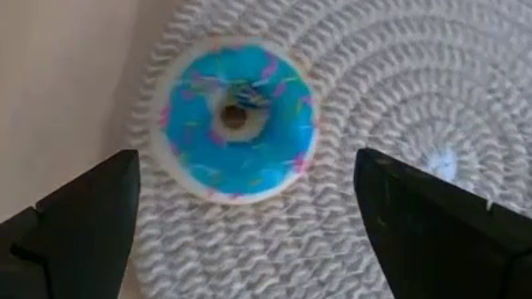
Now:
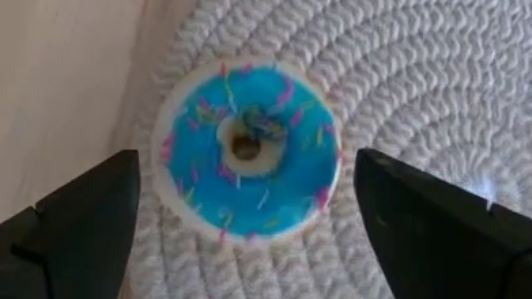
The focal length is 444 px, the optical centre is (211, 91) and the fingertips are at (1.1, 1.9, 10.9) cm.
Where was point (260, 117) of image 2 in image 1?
[246, 89]
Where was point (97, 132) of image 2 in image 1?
[99, 104]
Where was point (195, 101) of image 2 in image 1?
[189, 75]
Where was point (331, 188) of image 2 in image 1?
[308, 154]
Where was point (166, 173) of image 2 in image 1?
[163, 138]
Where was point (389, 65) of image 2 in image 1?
[366, 47]
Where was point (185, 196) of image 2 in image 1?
[179, 159]
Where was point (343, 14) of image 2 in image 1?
[325, 0]
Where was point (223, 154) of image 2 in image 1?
[213, 121]
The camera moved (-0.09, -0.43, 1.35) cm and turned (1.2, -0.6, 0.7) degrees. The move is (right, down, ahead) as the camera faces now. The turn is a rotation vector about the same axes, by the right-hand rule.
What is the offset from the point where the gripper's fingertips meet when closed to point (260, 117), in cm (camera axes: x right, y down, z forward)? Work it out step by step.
In image 1: (246, 89)
Lens distortion: small
With the camera's turn undone = (246, 89) rotated by (-1.2, 0.6, -0.7) degrees = (251, 98)
Shift in y = 98 - 117 = -19 px
Pixels from centre = 98 - 91 = 7 px
Depth = (focal length * move down - pixels from centre * move ahead) / shift = (444 * (-0.43) - 7 * 1.35) / (-19) = (-190.92 - 9.45) / (-19) = -200.37 / (-19) = 10.5 cm
Right of the camera = (x - centre x) * depth / focal length = (260 - 211) * 10.5 / 444 = 1.2 cm
Down from the camera = (y - centre y) * depth / focal length = (117 - 91) * 10.5 / 444 = 0.6 cm
Offset = (right, down, depth) - fingertips = (1.2, 0.6, 10.5) - (1.1, 1.9, 10.9) = (0.1, -1.3, -0.4) cm
Between the fingers? maybe
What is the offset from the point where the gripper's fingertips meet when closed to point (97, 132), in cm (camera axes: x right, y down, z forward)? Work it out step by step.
In image 1: (99, 104)
Lens distortion: small
With the camera's turn undone = (99, 104) rotated by (-1.2, 0.6, -0.7) degrees = (104, 115)
Shift in y = 115 - 132 = -17 px
Pixels from centre = 115 - 91 = 24 px
Depth = (focal length * move down - pixels from centre * move ahead) / shift = (444 * (-0.43) - 24 * 1.35) / (-17) = (-190.92 - 32.4) / (-17) = -223.32 / (-17) = 13.1 cm
Right of the camera = (x - centre x) * depth / focal length = (97 - 211) * 13.1 / 444 = -3.4 cm
Down from the camera = (y - centre y) * depth / focal length = (132 - 91) * 13.1 / 444 = 1.2 cm
Offset = (right, down, depth) - fingertips = (-3.4, 1.2, 13.1) - (1.1, 1.9, 10.9) = (-4.5, -0.7, 2.2) cm
Between the fingers? no
